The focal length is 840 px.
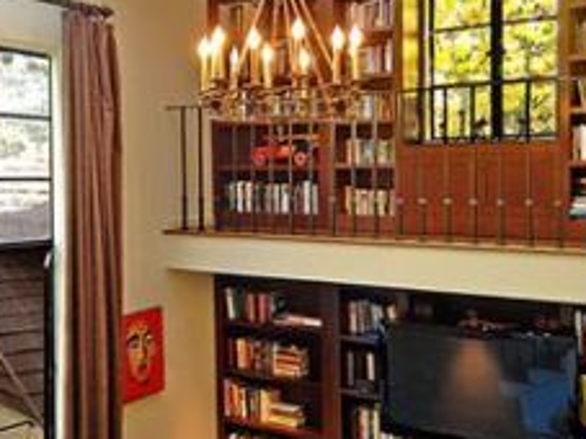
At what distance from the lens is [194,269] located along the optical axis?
5856 mm

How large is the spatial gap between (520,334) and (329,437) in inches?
65.8

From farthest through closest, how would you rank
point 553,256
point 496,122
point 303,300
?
point 303,300 > point 496,122 > point 553,256

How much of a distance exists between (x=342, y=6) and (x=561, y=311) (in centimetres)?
248

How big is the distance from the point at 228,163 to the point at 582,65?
2594mm

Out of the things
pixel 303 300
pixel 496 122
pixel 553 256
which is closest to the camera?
pixel 553 256

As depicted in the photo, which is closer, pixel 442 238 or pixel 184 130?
pixel 442 238

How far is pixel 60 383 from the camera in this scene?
199 inches

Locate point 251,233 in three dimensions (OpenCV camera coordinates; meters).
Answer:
(-0.28, 0.09, 5.55)

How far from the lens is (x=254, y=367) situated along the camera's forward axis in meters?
6.42

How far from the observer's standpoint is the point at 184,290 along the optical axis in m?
6.17

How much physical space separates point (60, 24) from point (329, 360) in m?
2.98

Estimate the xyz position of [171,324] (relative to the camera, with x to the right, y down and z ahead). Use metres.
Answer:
(-0.88, 0.75, 6.05)

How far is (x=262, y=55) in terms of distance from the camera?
117 inches

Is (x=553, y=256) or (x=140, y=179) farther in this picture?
(x=140, y=179)

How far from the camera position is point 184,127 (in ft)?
20.3

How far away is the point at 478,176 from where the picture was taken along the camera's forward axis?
212 inches

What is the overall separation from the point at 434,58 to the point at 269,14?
2.66 meters

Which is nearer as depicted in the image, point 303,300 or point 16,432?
point 16,432

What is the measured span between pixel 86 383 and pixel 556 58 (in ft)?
11.3

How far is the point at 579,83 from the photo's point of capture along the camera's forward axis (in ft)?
16.5

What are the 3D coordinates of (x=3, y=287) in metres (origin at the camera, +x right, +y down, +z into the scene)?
(-1.73, 0.41, 4.91)

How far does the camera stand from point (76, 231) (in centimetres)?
507
